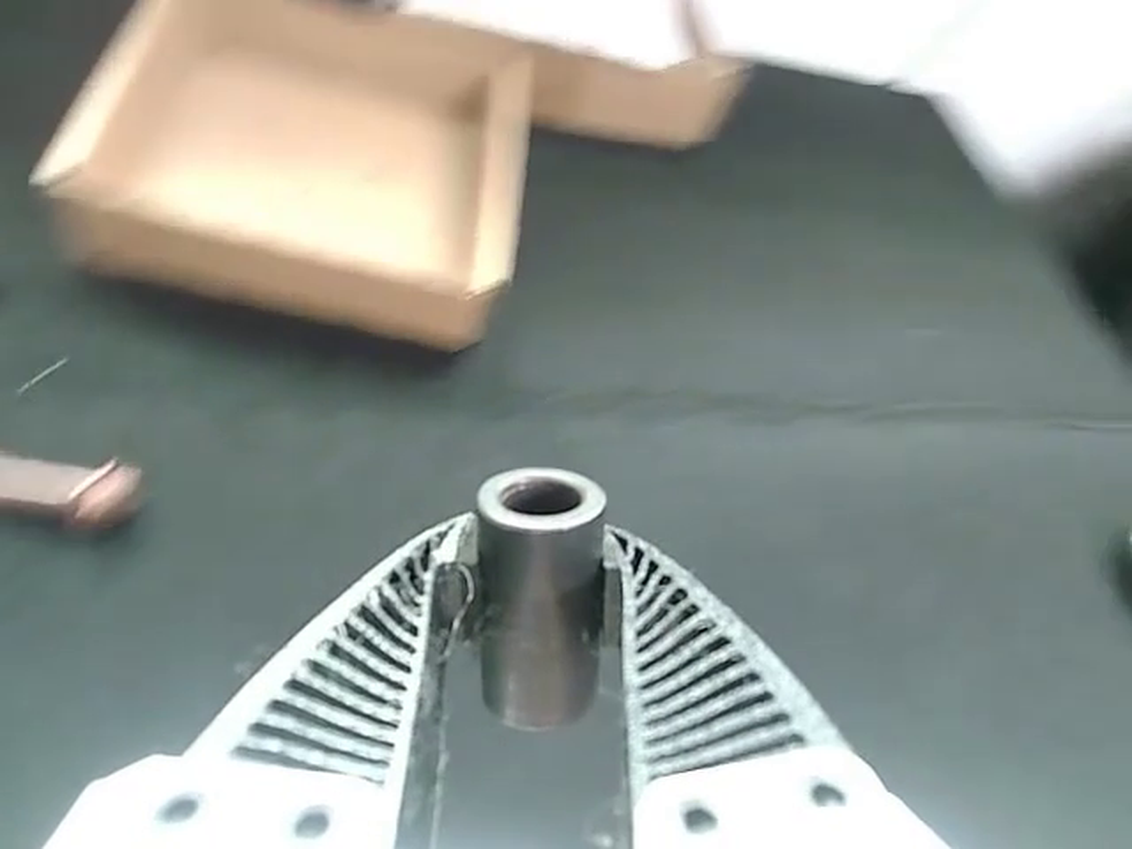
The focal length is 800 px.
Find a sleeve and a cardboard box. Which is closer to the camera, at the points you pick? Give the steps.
Sleeve: pixel (540, 611), depth ≈ 12.0 cm
Cardboard box: pixel (267, 275), depth ≈ 32.3 cm
Comparison: 12.0 < 32.3
Answer: sleeve
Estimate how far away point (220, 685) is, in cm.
25.4
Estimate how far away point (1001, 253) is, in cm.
53.2
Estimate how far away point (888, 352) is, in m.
0.44
